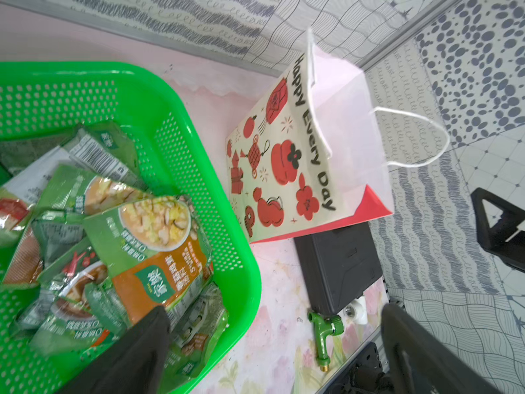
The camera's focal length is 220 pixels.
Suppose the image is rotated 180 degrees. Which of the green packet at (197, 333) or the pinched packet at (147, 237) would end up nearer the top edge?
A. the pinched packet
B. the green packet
B
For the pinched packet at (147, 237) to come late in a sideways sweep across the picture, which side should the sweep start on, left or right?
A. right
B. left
A
